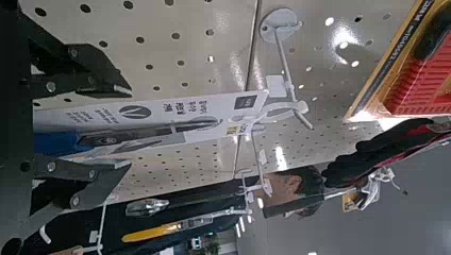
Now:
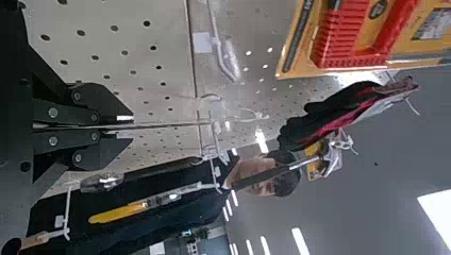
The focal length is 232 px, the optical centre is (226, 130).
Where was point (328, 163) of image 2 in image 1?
[365, 195]
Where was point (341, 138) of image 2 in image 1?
[382, 171]
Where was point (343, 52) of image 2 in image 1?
[421, 100]
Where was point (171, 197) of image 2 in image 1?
[203, 220]
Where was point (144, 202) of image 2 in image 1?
[177, 224]
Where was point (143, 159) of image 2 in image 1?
[178, 180]
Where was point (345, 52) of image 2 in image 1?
[423, 100]
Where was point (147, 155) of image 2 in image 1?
[182, 177]
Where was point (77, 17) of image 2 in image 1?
[148, 53]
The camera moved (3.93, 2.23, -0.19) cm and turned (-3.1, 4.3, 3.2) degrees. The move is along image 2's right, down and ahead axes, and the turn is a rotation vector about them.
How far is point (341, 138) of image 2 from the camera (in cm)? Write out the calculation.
Same point in image 1: (382, 171)
Lens distortion: small
Without the rotation = (382, 171) rotated by (3.1, -4.3, -3.2) degrees = (359, 149)
Parallax in x = 359 - 341 = 18 px
Pixels from centre = 359 - 226 = 133 px
Depth = (focal length * move right - pixels from centre * move ahead) / parallax = (232 * 3.93 - 133 * (-0.19)) / 18 = (911.76 - (-25.27)) / 18 = 937.03 / 18 = 52.1 cm
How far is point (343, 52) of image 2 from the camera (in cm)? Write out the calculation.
Same point in image 1: (421, 100)
Lens distortion: small
Without the rotation = (421, 100) rotated by (3.1, -4.3, -3.2) degrees = (392, 79)
Parallax in x = 392 - 343 = 49 px
Pixels from centre = 392 - 226 = 166 px
Depth = (focal length * move right - pixels from centre * move ahead) / parallax = (232 * 3.93 - 166 * (-0.19)) / 49 = (911.76 - (-31.54)) / 49 = 943.3 / 49 = 19.3 cm
